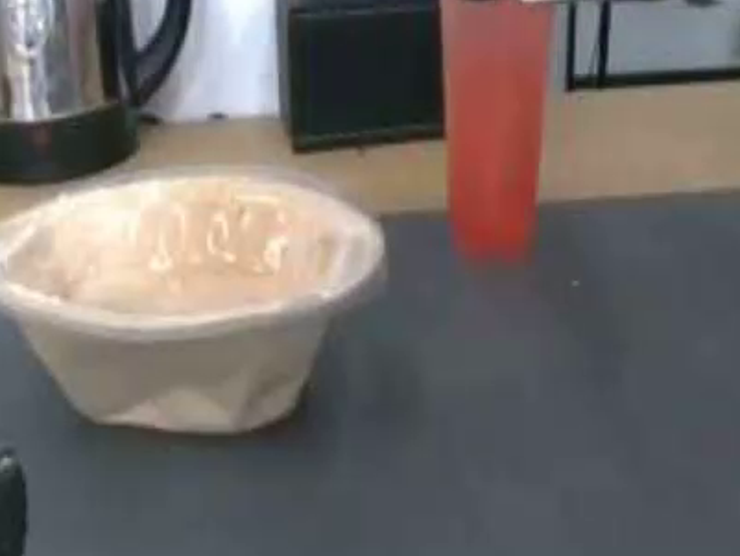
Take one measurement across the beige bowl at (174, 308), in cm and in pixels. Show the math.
Actual span ≈ 13.1 cm
Edge pixels: (174, 172), (174, 431)
Span in pixels = 431 - 172 = 259 px
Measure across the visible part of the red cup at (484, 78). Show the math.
Actual span ≈ 6.5 cm
Edge pixels: (444, 80), (549, 75)
Span in pixels = sqrt((549 - 444)^2 + (80 - 75)^2) = 105 px
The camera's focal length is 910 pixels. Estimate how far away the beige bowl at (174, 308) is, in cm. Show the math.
Distance from the camera = focal length * actual span / span in pixels = 910 * 13.1 / 259 = 46.0 cm
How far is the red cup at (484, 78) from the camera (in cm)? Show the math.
Distance from the camera = focal length * actual span / span in pixels = 910 * 6.5 / 105 = 56.3 cm
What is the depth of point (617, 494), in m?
0.400
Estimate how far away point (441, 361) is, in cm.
49.9
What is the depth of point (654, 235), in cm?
61.7
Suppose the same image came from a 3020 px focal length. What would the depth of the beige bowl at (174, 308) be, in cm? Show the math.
Distance from the camera = focal length * actual span / span in pixels = 3020 * 13.1 / 259 = 152.7 cm
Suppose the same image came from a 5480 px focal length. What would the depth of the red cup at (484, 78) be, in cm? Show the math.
Distance from the camera = focal length * actual span / span in pixels = 5480 * 6.5 / 105 = 339.2 cm
